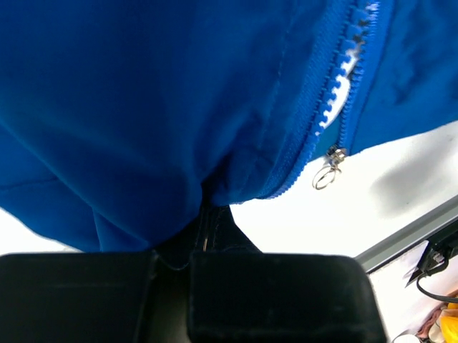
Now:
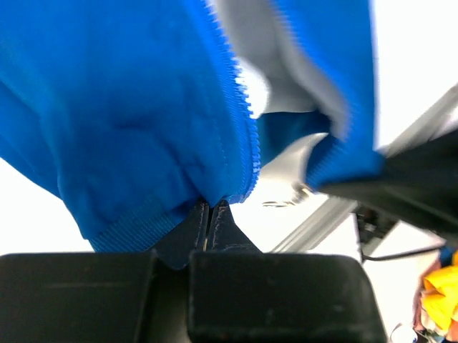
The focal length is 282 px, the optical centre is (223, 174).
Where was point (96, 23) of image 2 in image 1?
out of view
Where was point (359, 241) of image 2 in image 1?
[415, 267]
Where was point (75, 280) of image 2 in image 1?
on the gripper
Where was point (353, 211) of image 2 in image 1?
[428, 238]
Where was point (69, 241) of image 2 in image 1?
hidden
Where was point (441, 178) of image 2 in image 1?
out of view
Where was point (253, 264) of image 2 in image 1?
on the gripper
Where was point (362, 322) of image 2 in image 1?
on the gripper
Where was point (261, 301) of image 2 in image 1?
on the gripper
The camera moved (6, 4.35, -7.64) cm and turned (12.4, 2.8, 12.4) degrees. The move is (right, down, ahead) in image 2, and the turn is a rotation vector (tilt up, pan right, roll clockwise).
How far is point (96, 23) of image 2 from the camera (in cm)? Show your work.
Same point in image 1: out of view, so can't triangulate
Depth ≈ 13.3 cm
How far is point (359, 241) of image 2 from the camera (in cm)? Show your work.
Same point in image 1: (415, 267)
Lens distortion: small
Corrected for the turn = (415, 267) rotated by (-12.4, -2.8, -12.4) degrees = (433, 289)
Parallax in x = 433 − 359 = 74 px
Pixels from centre = 433 − 223 = 210 px
Depth = (focal length × move right − pixels from centre × move ahead) ÷ parallax = (282 × 6 − 210 × (-7.64)) ÷ 74 = (1692 − (-1604.4)) ÷ 74 = 3296.4 ÷ 74 = 44.5 cm
